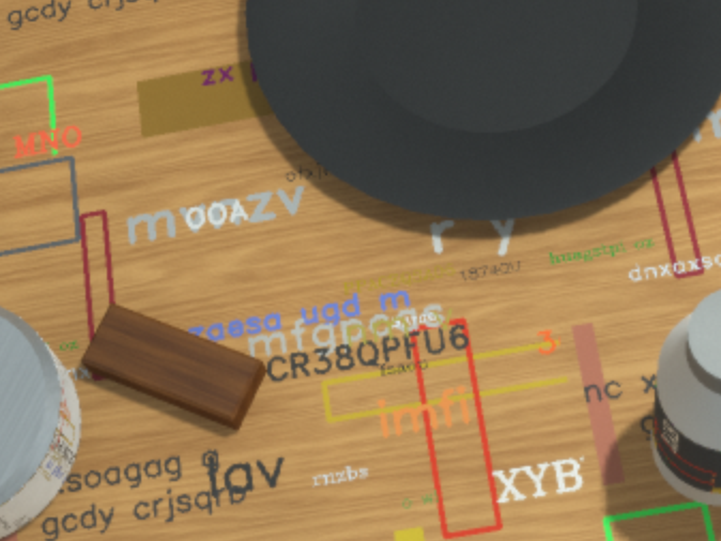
How far away does the plate at (497, 3) sit from the point where this was shot in inches? Round it.

approx. 27 in

Tell me the distance between the block at (174, 366) and the plate at (497, 3). I need it in inches. Round it.

approx. 7 in

What depth would a depth sensor at the camera report for the block at (174, 366) in inches? Round it.

approx. 25 in

